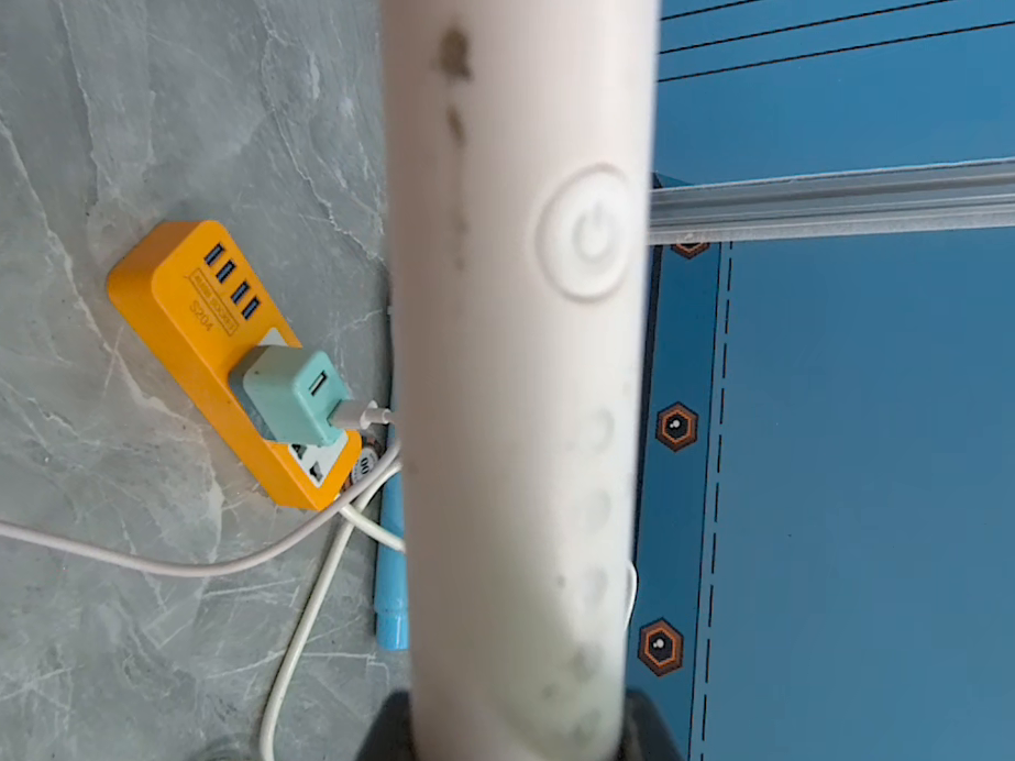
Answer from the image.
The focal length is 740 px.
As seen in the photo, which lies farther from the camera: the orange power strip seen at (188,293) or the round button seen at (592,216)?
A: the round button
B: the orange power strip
B
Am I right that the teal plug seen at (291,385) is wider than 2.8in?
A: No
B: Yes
A
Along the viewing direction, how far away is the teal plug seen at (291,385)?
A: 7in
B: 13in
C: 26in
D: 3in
B
